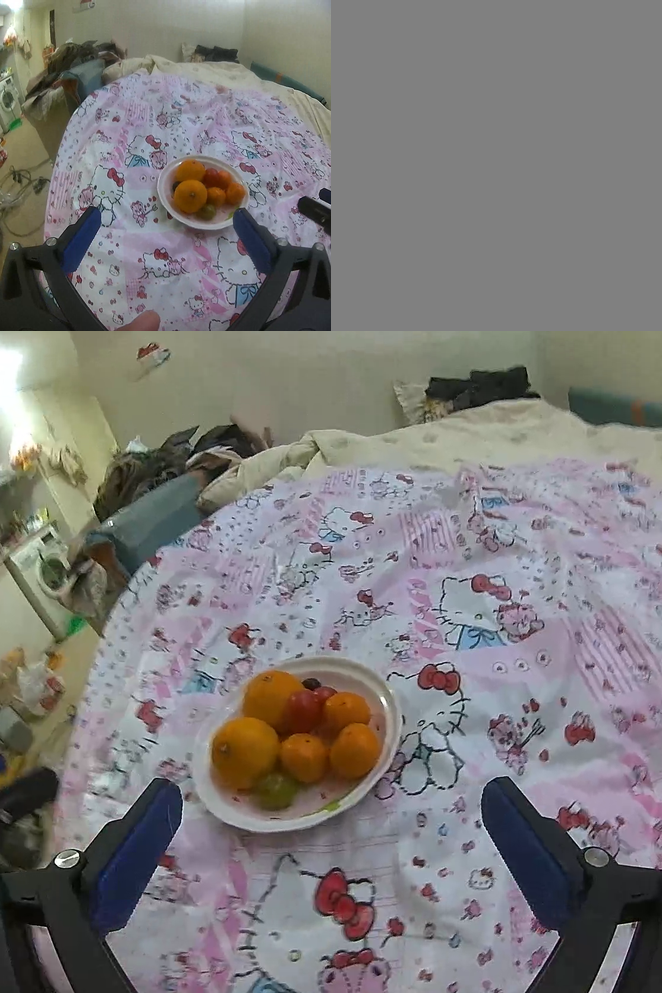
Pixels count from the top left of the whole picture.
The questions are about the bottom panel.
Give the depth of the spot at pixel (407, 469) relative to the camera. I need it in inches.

approx. 31.8 inches

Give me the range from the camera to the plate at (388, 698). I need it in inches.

approx. 12.7 inches

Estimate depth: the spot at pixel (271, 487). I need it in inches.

approx. 31.5 inches

